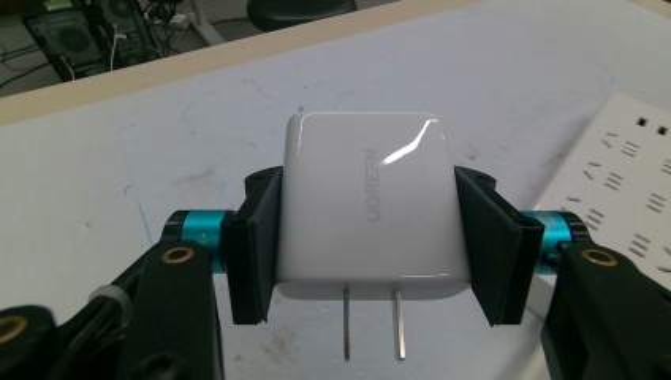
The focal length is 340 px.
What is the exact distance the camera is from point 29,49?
1552 millimetres

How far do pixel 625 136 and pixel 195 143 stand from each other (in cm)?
32.8

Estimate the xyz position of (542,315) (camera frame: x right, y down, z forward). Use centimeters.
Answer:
(11.7, 7.1, 19.1)

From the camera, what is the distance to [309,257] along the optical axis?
0.300 ft

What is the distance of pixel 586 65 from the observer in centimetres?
37.7

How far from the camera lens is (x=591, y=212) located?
0.20 m

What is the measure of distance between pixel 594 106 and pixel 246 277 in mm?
381

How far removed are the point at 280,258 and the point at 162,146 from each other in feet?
0.72

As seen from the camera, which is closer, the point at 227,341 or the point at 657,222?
the point at 227,341

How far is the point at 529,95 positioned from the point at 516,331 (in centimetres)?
24.2

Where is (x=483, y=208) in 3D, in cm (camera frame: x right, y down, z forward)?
(3.8, 0.5, 8.7)

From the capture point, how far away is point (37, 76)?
145.4cm

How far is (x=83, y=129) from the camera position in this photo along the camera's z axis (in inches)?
10.93

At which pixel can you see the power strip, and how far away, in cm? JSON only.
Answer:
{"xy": [625, 186], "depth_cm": 22.0}

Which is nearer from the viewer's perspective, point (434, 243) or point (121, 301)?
point (121, 301)

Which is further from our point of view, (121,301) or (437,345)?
(437,345)

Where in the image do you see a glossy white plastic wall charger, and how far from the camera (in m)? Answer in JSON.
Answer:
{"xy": [364, 200], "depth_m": 0.099}

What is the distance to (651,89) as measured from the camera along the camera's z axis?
1.158 feet

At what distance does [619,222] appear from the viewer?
201 millimetres
